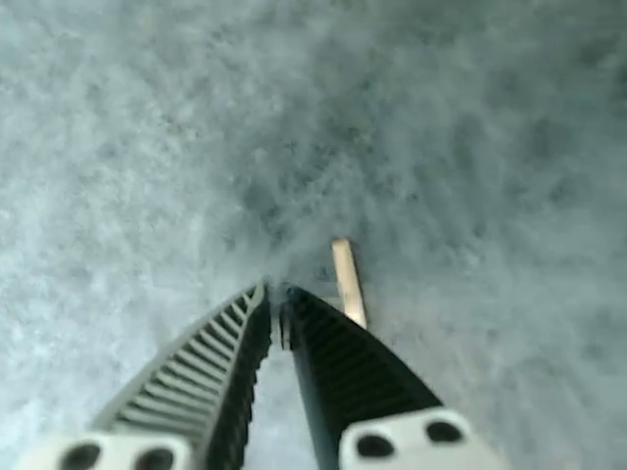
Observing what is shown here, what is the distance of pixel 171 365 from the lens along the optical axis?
0.094m

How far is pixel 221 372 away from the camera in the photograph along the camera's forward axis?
0.305 ft

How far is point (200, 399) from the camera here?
87mm

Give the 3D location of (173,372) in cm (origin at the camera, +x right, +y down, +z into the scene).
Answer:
(-2.9, 2.8, 9.2)

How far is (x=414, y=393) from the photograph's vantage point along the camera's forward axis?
3.49 inches

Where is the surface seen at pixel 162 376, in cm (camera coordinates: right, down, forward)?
(-3.1, 2.8, 9.1)

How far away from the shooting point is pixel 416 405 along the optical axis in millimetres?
86

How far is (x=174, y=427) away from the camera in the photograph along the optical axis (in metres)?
0.082

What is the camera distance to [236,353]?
0.098 m

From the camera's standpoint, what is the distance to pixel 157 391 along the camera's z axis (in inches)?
3.47

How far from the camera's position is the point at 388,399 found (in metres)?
0.087
